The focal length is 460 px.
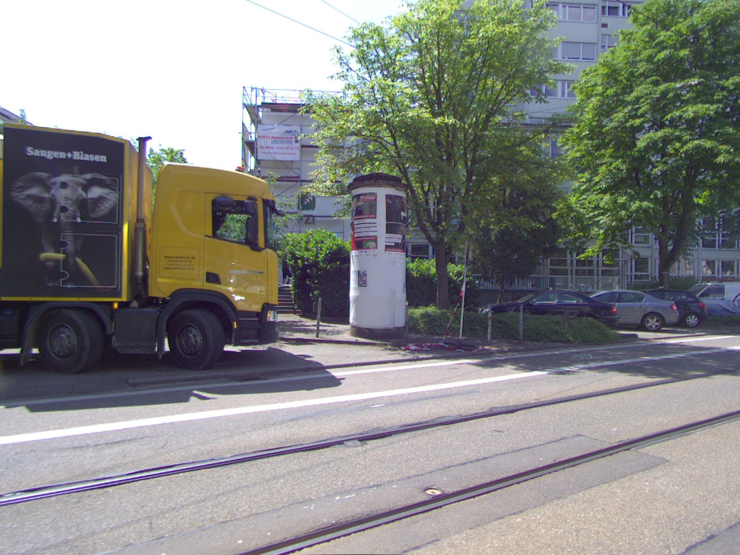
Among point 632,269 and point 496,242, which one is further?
point 632,269

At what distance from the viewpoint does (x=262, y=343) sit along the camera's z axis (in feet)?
34.8

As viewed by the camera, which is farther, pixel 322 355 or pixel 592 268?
pixel 592 268

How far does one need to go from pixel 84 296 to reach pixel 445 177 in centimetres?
892

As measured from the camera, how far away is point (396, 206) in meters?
12.2

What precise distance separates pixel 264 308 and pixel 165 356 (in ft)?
6.36

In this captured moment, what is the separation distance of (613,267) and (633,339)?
2081 centimetres

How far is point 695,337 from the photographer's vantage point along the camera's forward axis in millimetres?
13978

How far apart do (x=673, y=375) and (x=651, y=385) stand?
1366 mm

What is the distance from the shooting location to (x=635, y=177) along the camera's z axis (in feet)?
72.7

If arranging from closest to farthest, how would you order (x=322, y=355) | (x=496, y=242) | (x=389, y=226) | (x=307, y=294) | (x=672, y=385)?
(x=672, y=385)
(x=322, y=355)
(x=389, y=226)
(x=307, y=294)
(x=496, y=242)

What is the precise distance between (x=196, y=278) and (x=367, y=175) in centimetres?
582

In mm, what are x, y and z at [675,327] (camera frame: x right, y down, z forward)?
(11165, 1765, 16871)

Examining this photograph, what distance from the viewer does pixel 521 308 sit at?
1436 centimetres

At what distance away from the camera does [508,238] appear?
67.4 ft

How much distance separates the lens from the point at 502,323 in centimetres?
1341

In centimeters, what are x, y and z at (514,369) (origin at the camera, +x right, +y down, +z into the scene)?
(251, 155, 799)

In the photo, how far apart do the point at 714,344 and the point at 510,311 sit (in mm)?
5092

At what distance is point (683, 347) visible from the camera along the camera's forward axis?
445 inches

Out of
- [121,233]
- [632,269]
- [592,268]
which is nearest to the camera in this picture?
[121,233]

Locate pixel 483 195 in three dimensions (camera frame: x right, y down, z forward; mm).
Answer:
(3926, -2735, 15852)

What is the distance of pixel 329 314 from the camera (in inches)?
673

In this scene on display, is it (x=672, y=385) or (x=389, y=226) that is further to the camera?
(x=389, y=226)
